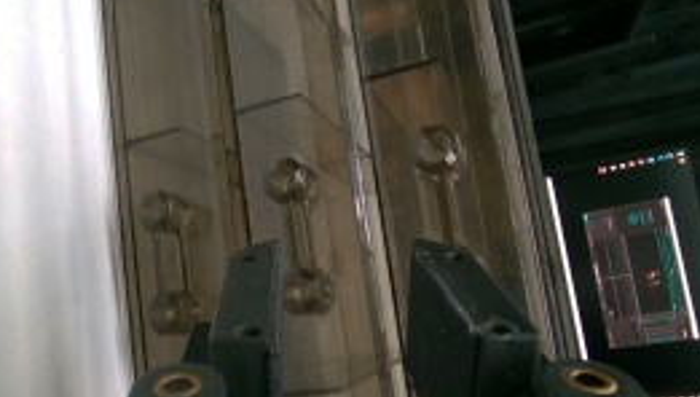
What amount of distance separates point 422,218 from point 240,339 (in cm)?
6.2

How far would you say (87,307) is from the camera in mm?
132

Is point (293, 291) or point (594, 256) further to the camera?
point (594, 256)

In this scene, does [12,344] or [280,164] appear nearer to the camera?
[12,344]

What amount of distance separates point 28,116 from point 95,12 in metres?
0.044

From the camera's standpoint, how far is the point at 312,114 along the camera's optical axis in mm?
138

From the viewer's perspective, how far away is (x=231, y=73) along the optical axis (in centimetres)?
14.6

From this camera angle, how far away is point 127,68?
156 millimetres

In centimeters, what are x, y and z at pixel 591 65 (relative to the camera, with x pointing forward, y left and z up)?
(180.9, -69.8, 38.3)

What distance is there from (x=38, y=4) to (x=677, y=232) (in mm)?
1617

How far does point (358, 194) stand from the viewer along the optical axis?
13.2cm

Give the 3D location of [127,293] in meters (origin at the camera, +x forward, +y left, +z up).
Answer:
(0.143, 0.057, -0.024)

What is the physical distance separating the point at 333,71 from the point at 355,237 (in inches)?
1.58

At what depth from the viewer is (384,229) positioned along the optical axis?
12.8 cm

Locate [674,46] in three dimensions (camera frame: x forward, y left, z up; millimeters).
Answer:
(1759, -903, 420)

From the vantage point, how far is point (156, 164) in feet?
0.485

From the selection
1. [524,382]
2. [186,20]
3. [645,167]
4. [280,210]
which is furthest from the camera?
[645,167]

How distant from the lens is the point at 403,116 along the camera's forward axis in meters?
0.133

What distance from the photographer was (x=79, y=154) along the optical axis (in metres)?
0.140

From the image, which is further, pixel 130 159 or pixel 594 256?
pixel 594 256

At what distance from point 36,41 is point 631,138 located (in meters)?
1.850

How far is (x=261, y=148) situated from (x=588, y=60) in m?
1.856

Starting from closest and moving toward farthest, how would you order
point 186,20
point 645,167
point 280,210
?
point 280,210
point 186,20
point 645,167
